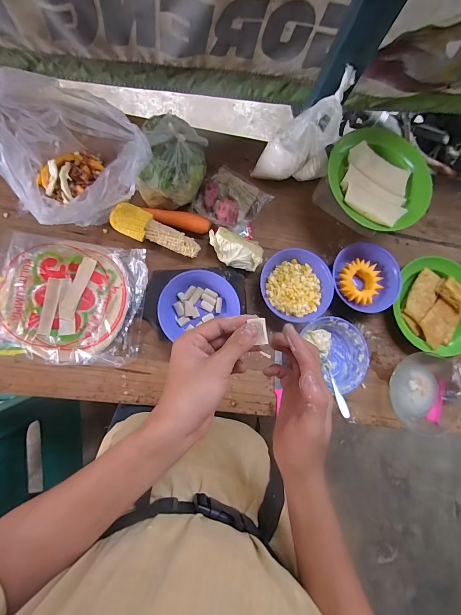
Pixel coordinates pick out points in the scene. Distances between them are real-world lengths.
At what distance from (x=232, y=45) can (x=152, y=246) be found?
2.204 ft

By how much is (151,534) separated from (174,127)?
0.615 metres

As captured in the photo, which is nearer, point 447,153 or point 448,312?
point 448,312

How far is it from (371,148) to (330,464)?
56.07 inches

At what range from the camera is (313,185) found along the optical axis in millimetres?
740

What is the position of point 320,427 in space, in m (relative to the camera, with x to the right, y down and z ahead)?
(0.081, 0.108, 0.282)

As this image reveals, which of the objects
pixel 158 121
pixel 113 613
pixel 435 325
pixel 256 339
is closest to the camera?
pixel 113 613

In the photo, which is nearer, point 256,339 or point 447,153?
point 256,339

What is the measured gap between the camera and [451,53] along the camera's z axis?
87.3cm

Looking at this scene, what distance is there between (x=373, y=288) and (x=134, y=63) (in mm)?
930

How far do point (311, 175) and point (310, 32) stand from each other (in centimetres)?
48.8

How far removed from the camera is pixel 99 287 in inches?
23.90

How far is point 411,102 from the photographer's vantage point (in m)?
1.058

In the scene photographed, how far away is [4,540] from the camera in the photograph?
27.3cm

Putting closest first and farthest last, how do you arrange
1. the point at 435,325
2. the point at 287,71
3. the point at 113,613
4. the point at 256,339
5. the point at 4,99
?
1. the point at 113,613
2. the point at 256,339
3. the point at 4,99
4. the point at 435,325
5. the point at 287,71

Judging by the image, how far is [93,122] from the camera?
1.857 ft

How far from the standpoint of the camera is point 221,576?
0.247 metres

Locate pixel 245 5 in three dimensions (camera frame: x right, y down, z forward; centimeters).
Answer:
(3.8, -73.8, 76.5)

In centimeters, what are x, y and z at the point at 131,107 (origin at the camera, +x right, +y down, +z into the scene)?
(-58.3, -117.7, 184.3)

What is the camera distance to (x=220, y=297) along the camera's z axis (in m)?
0.624

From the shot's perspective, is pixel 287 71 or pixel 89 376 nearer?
pixel 89 376

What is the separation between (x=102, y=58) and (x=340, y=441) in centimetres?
177.6

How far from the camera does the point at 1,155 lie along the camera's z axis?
467 mm
